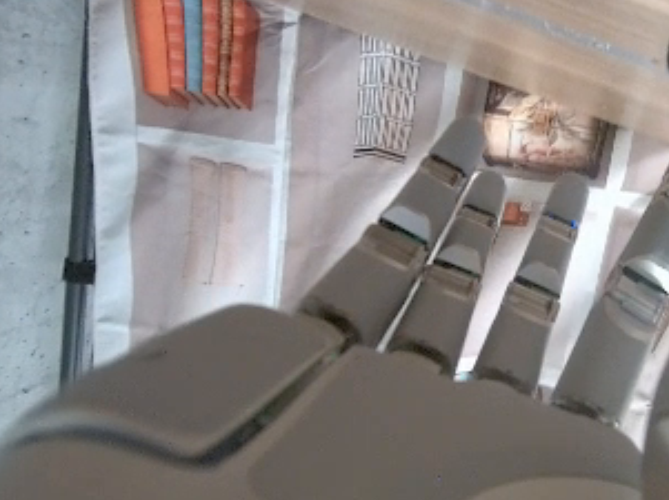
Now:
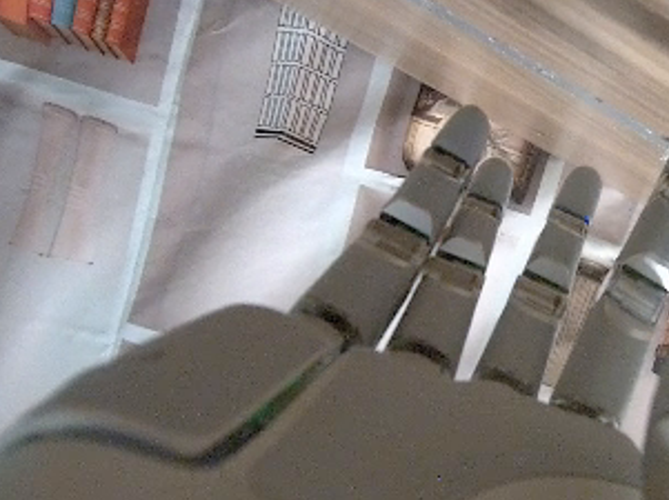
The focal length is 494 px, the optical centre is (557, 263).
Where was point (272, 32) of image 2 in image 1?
[356, 60]
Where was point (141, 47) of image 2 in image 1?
[255, 96]
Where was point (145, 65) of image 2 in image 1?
[260, 110]
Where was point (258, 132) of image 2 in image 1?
[356, 151]
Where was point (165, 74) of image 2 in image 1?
[277, 115]
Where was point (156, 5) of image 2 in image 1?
[262, 57]
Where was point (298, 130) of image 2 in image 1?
[389, 143]
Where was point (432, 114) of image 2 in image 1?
[502, 108]
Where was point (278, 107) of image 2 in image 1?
[370, 127]
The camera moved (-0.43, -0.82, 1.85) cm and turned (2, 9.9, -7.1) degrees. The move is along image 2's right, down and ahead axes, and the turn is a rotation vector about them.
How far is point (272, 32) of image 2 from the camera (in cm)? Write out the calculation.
In image 1: (356, 60)
Lens distortion: small, but non-square pixels can throw off triangulation
Estimated depth ≈ 47.4 cm
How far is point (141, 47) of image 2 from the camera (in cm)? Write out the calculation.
In image 1: (255, 96)
Lens distortion: small, but non-square pixels can throw off triangulation
Estimated depth ≈ 46.4 cm
